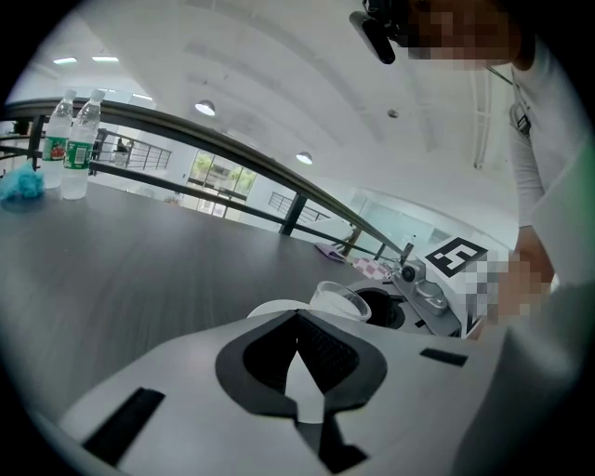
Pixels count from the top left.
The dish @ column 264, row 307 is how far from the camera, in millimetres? Roughly 170mm.
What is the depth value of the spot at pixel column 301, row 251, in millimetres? Roughly 511mm.
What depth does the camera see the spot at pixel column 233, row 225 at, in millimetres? Roughly 435mm.
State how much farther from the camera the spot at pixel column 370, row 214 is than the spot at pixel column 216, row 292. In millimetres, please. Roughly 5080mm.
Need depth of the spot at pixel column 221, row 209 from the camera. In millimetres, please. Roughly 7212mm.
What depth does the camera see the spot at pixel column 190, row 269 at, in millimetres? Roughly 179mm.
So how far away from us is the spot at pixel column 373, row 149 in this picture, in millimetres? Roughly 3685mm.
